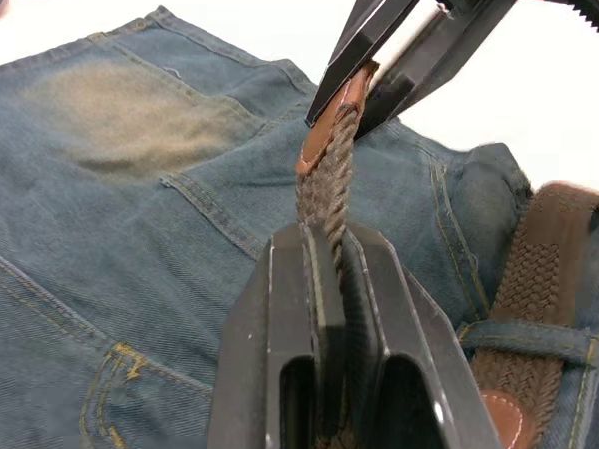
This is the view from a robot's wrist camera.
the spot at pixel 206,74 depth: 39.5 cm
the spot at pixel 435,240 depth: 24.4 cm
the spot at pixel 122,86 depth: 38.7 cm
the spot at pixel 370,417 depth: 6.3 cm
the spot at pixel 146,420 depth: 15.6 cm
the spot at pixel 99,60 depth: 41.2 cm
